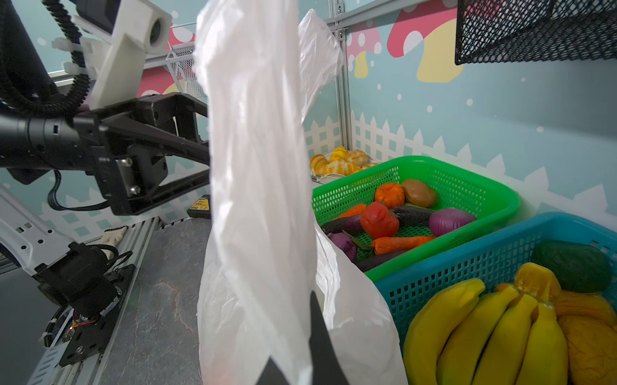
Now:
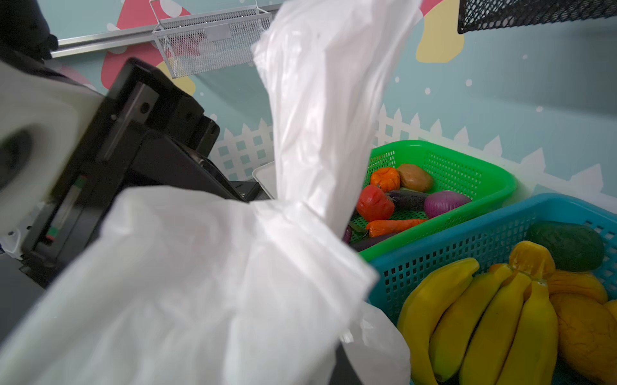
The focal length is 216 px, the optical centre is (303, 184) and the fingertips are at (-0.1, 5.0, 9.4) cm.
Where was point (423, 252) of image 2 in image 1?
[428, 272]
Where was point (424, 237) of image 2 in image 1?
[430, 257]
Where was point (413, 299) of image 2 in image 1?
[419, 320]
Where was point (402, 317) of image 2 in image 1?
[409, 338]
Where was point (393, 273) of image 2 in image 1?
[398, 294]
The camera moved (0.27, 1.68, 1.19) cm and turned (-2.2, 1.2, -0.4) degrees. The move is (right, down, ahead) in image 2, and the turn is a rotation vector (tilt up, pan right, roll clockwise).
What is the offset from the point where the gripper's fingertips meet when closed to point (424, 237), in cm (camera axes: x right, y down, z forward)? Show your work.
In image 1: (430, 257)
Lens distortion: small, but non-square pixels can throw off triangulation
Depth by eye ≈ 29.7 cm
Right of the camera ≈ 16.8 cm
Down from the camera ≈ 6.9 cm
Offset = (right, down, depth) − fingertips = (16.8, 6.9, 29.7) − (-0.1, 5.0, 9.4) = (16.9, 1.9, 20.3) cm
Would closing now pinch that exact spot? no
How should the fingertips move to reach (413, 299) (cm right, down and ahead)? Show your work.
In image 1: (419, 320)
Lens distortion: small
With the camera's turn undone = (419, 320) rotated by (2.2, -1.2, 0.4) degrees = (410, 308)
Parallax in y = 308 − 299 = 9 px, too small to triangulate
Depth by eye ≈ 26.9 cm
Right of the camera ≈ 13.7 cm
Down from the camera ≈ 13.5 cm
Offset = (right, down, depth) − fingertips = (13.7, 13.5, 26.9) − (-0.1, 5.0, 9.4) = (13.8, 8.5, 17.5) cm
Would closing now pinch that exact spot? no
